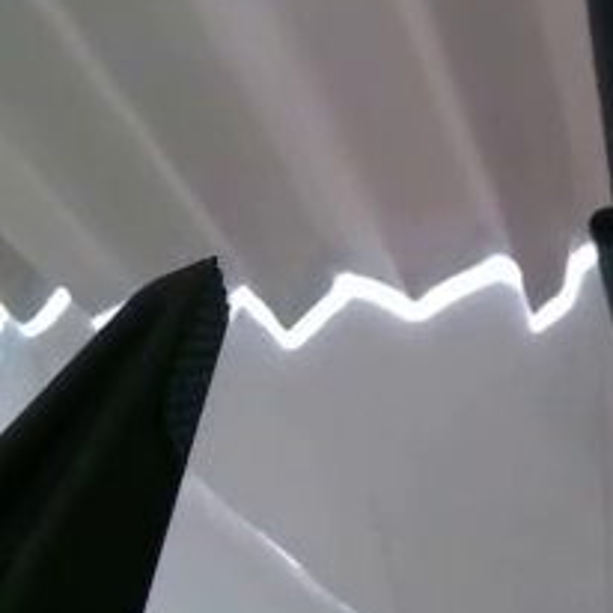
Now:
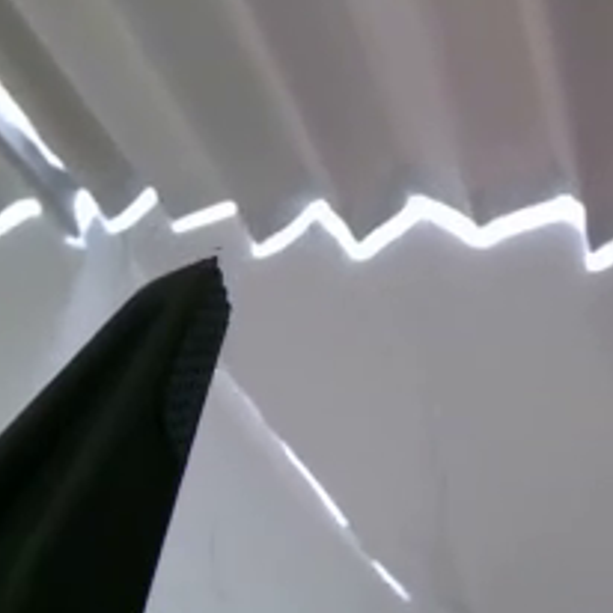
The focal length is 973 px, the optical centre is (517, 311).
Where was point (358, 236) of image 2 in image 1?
[287, 324]
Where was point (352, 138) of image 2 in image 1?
[266, 223]
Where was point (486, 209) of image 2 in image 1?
[418, 281]
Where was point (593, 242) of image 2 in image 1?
[533, 301]
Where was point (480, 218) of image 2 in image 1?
[413, 291]
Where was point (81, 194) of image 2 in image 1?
out of view
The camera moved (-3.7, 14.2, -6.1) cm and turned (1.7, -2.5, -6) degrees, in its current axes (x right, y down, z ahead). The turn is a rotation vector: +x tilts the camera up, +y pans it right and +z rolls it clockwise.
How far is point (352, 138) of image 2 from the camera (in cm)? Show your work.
In image 1: (266, 223)
Lens distortion: small
Corrected for the turn = (266, 223) rotated by (-1.7, 2.5, 6) degrees = (320, 230)
Disparity in y = 230 - 138 = 92 px
Pixels from centre = 230 - 311 = -81 px
Depth = (focal length * move down - pixels from centre * move ahead) / disparity = (973 * 14.2 - (-81) * (-6.1)) / 92 = (13816.6 - 494.1) / 92 = 13322.5 / 92 = 144.8 cm
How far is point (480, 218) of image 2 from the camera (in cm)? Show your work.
In image 1: (413, 291)
Lens distortion: small
Corrected for the turn = (413, 291) rotated by (-1.7, 2.5, 6) degrees = (457, 311)
Disparity in y = 311 - 218 = 93 px
Pixels from centre = 311 - 311 = 0 px
Depth = (focal length * move down - pixels from centre * move ahead) / disparity = (973 * 14.2 - 0 * (-6.1)) / 93 = (13816.6 - 0) / 93 = 13816.6 / 93 = 148.6 cm
